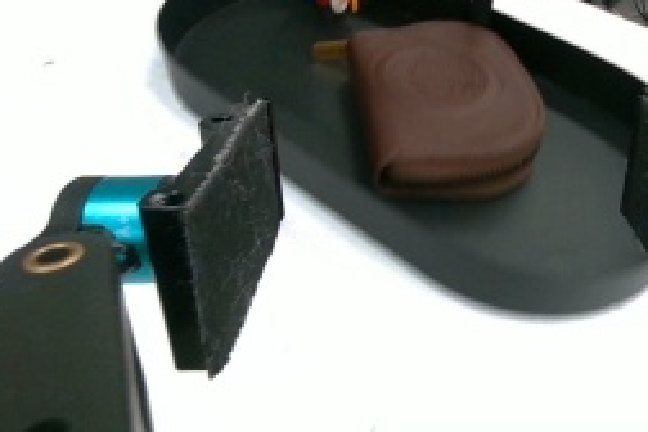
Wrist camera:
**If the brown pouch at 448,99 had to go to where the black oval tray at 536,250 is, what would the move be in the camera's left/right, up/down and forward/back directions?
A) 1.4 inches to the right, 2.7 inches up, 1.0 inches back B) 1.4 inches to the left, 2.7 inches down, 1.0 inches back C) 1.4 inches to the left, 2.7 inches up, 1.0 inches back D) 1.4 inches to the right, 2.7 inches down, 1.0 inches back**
D

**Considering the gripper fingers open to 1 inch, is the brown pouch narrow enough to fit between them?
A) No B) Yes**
A

